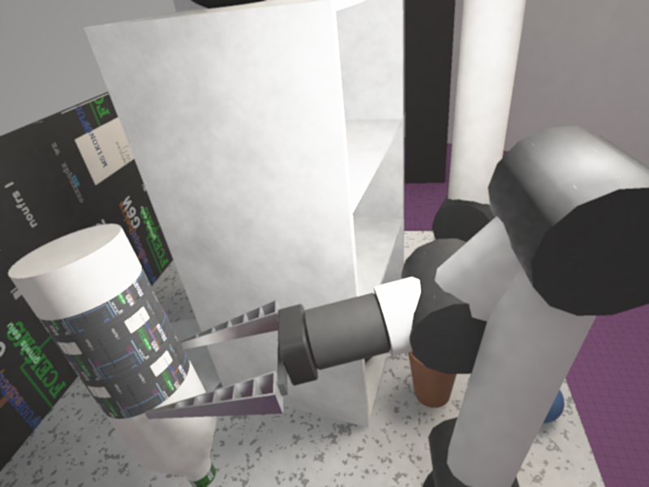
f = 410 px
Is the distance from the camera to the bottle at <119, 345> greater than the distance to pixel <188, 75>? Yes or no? no
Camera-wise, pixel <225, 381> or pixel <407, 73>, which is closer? pixel <225, 381>
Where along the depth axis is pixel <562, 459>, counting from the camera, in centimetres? 57.0
